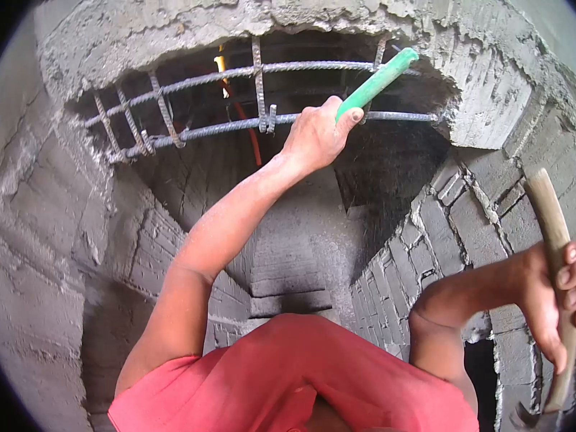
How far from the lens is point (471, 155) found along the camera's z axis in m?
0.541

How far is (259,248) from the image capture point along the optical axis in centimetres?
262.2

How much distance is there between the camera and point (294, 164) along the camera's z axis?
302 millimetres

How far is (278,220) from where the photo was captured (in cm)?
317.1

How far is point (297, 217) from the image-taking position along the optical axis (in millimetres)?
3209

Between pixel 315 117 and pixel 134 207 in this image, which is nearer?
pixel 315 117

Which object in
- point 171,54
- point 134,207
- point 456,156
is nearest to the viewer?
point 171,54

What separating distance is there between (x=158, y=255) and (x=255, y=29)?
621 millimetres

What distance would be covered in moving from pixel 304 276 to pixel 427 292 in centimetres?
191.7

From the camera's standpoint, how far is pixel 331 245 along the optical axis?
2.872 m

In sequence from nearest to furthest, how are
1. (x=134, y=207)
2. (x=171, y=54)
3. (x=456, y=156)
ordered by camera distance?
1. (x=171, y=54)
2. (x=134, y=207)
3. (x=456, y=156)

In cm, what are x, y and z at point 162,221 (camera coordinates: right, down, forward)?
(-39.7, 1.8, 61.4)

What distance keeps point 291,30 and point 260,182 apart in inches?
8.44

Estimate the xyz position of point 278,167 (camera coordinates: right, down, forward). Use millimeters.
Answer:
(-14, -67, 304)

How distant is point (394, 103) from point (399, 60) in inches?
20.55

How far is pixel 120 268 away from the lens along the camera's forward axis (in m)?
0.394

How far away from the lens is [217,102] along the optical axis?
4.192 feet

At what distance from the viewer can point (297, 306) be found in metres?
1.763

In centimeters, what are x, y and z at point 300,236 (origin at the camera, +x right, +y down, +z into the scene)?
(16.7, 27.6, 291.6)

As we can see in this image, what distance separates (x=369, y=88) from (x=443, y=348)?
1.281 ft

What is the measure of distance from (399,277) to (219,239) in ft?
4.321

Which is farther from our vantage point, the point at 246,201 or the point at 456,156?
the point at 456,156
